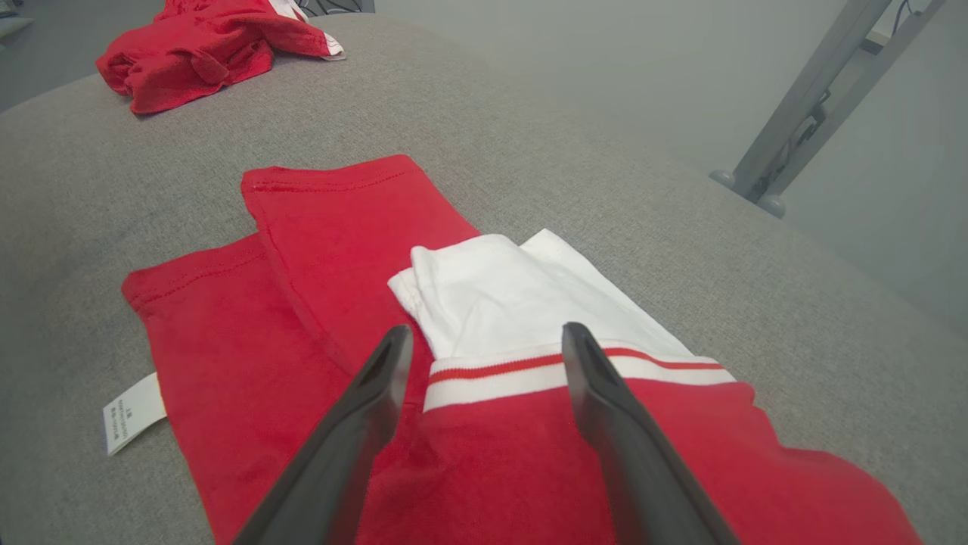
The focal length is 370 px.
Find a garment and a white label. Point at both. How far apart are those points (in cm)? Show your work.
Garment: pixel (267, 311), depth ~ 18.7 cm
White label: pixel (136, 409), depth ~ 16.5 cm
Gap in the image plane ~ 6.6 cm
Depth gap = 18.7 - 16.5 = 2.2 cm
Distance = sqrt(gap in the image plane**2 + depth gap**2) = sqrt(6.6**2 + 2.2**2) = 7.0 cm
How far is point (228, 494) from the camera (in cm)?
14.5
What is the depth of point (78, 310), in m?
0.194
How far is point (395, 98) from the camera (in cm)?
31.6
